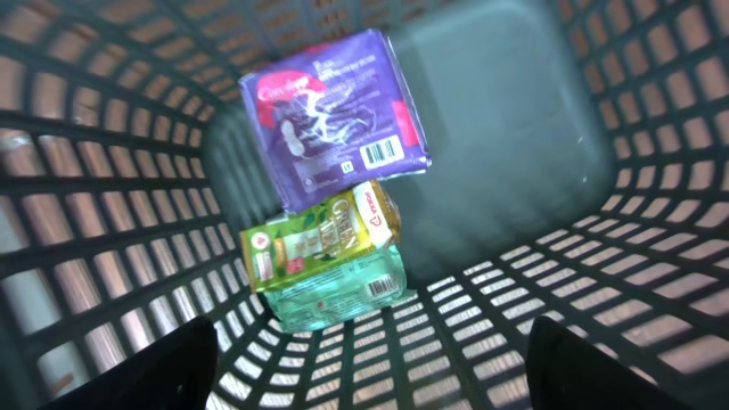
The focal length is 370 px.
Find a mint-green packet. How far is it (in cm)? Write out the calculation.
Pixel: (360, 286)
Edge pixels: (278, 317), (404, 270)
Span in pixels = √((404 - 278)² + (317 - 270)²) = 134 px
True span ≈ 12.0 cm
Distance from the camera = focal length · true span / span in pixels = 370 · 12.0 / 134 = 33.1 cm
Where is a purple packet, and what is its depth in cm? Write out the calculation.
Pixel: (327, 100)
Edge pixels: (258, 145), (409, 95)
Span in pixels = √((409 - 258)² + (145 - 95)²) = 159 px
True span ≈ 13.3 cm
Distance from the camera = focal length · true span / span in pixels = 370 · 13.3 / 159 = 30.9 cm
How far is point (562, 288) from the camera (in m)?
0.247
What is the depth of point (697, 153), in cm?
25.4
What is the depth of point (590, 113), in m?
0.344
